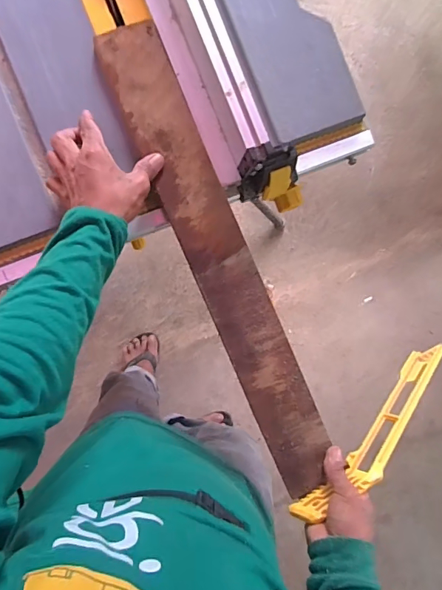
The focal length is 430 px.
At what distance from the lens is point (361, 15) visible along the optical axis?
1.54 meters

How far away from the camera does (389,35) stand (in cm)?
155.5

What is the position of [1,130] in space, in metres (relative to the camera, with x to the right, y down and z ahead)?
(-0.283, -0.213, 0.560)

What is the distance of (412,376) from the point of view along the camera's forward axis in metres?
0.71

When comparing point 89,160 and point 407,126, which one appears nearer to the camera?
point 89,160

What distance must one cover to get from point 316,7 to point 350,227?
78.7 centimetres

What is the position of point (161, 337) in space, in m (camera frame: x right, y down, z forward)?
(-0.194, 0.139, 1.416)

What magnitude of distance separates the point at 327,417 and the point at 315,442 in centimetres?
80.3

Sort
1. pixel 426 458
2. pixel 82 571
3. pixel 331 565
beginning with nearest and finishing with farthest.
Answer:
pixel 82 571
pixel 331 565
pixel 426 458

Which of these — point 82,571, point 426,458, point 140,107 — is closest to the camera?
point 82,571

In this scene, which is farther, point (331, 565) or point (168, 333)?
point (168, 333)

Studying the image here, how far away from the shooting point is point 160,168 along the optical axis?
550 mm

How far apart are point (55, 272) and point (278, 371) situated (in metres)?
0.30

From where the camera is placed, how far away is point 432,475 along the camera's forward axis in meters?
1.34

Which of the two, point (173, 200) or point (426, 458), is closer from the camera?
point (173, 200)

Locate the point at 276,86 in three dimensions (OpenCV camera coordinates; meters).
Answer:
(0.078, -0.291, 0.607)

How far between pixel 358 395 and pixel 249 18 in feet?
3.60

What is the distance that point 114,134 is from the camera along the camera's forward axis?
1.870 ft

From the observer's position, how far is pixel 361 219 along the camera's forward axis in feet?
4.99

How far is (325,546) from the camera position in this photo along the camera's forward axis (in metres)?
0.49

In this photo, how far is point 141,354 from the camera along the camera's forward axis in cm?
132.8

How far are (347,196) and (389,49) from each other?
569mm

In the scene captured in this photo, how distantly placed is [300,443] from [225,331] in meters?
0.18
